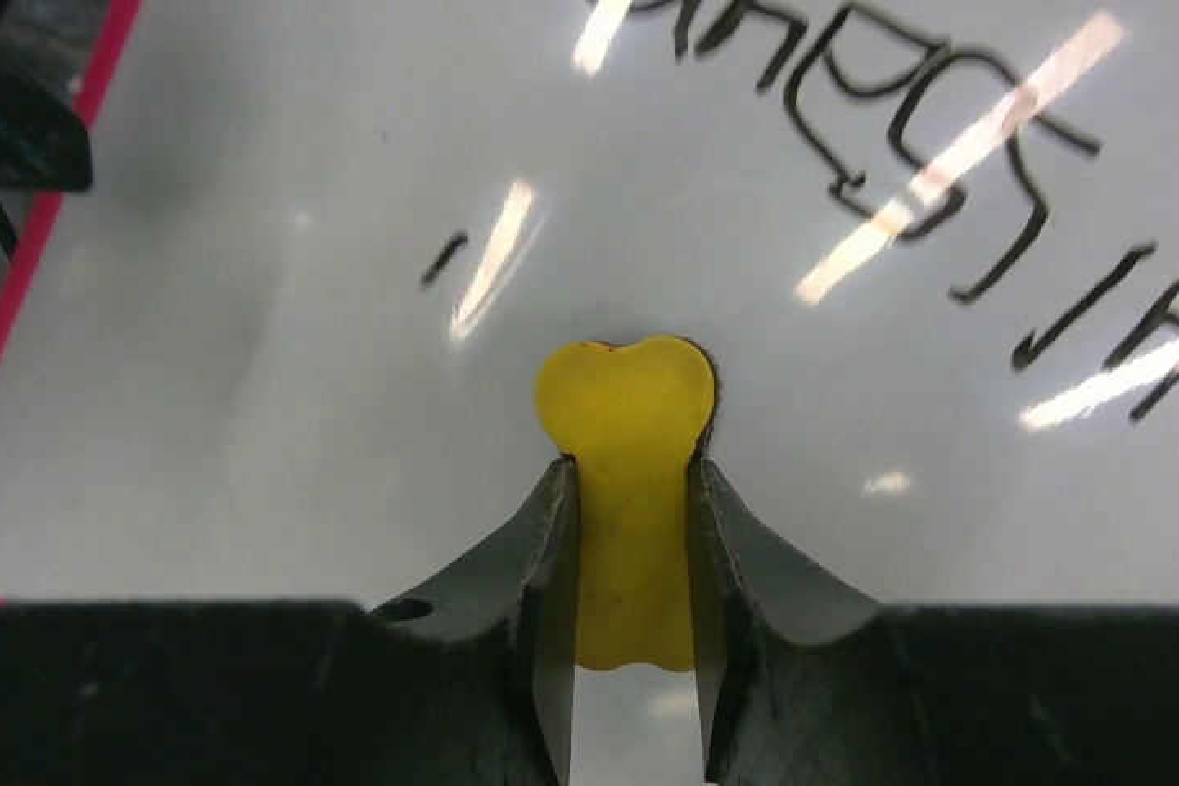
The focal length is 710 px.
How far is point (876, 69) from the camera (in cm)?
15.0
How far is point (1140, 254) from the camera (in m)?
0.152
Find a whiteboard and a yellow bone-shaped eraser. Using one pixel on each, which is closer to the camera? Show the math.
Whiteboard: pixel (256, 434), depth ≈ 18.1 cm
Yellow bone-shaped eraser: pixel (621, 397), depth ≈ 14.1 cm
Comparison: 14.1 < 18.1
Closer: yellow bone-shaped eraser
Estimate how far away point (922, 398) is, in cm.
16.3
